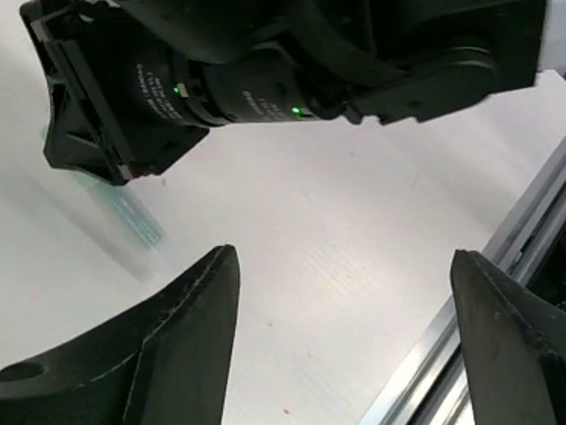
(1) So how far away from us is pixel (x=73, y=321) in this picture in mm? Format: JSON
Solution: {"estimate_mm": 405}
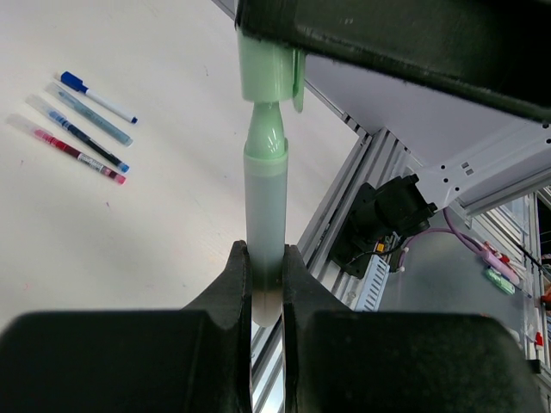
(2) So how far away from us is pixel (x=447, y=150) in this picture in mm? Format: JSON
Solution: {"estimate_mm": 767}
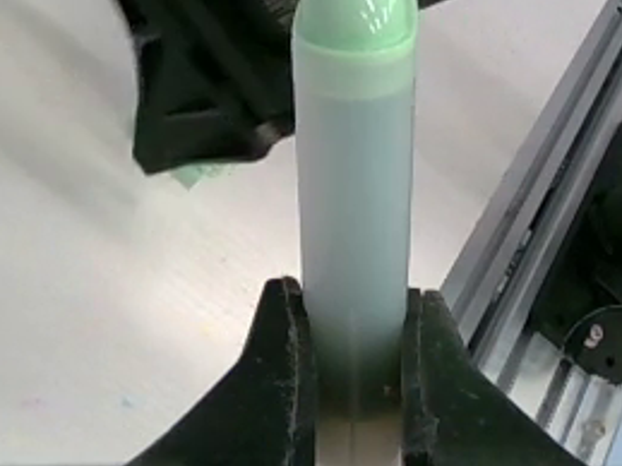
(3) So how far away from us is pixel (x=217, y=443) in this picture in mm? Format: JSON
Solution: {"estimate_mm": 90}
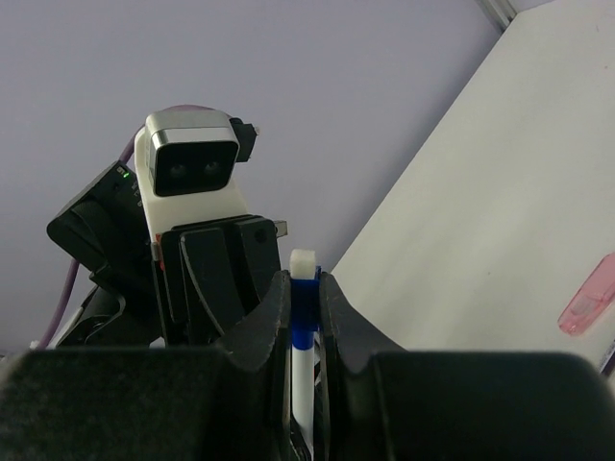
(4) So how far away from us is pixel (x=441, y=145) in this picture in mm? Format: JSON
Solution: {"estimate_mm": 668}
